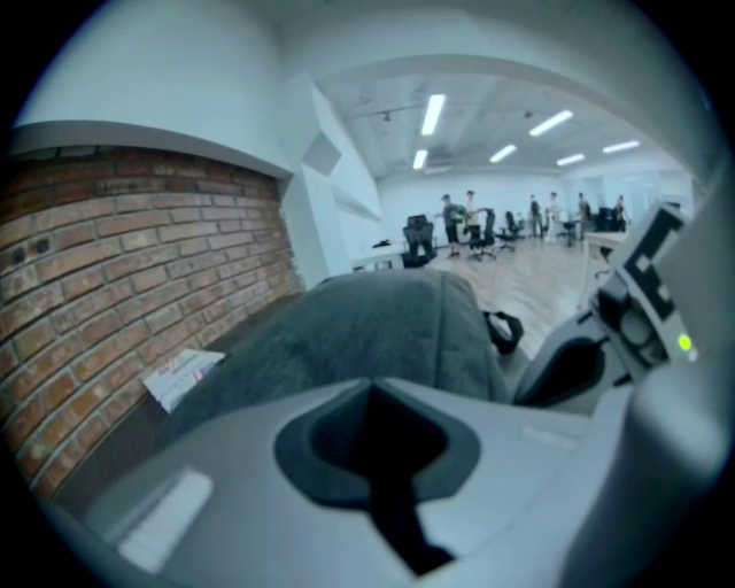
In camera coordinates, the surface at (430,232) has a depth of 2.558m.
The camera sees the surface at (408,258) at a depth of 2.933m.
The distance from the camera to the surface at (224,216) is 0.538m.
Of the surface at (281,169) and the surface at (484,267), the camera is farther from the surface at (484,267).
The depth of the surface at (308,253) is 0.988m.
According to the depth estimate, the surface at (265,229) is 0.774m from the camera.
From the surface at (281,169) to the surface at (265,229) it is 0.332m.
